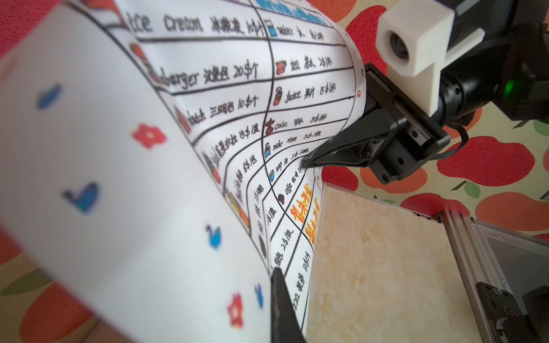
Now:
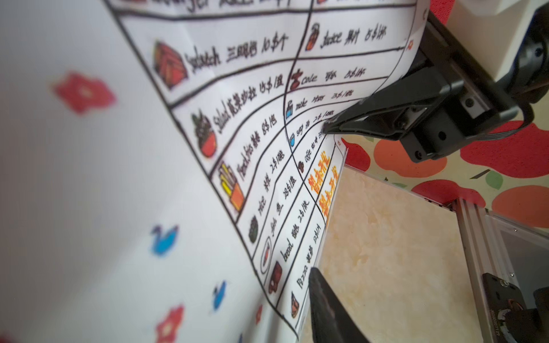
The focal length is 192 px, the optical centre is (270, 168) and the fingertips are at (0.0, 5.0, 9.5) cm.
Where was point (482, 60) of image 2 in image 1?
[417, 101]
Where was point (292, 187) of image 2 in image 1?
[272, 218]
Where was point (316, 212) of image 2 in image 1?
[303, 240]
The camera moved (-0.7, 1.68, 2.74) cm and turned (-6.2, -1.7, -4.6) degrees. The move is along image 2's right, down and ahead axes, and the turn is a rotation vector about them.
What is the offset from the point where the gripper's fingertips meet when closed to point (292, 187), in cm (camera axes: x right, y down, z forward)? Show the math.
Same point in image 1: (272, 218)
Lens distortion: small, but non-square pixels can throw off triangulation
Depth ≈ 12.8 cm
Right of the camera = (x - centre x) × depth / focal length = (292 - 270) × 12.8 / 192 = 1.5 cm
Down from the camera = (y - centre y) × depth / focal length = (187 - 168) × 12.8 / 192 = 1.3 cm
From the fingertips = (right, down, depth) - fingertips = (1.5, 1.3, 12.8) - (0.0, 5.0, 9.5) = (1.5, -3.7, 3.3) cm
Between the fingers? no
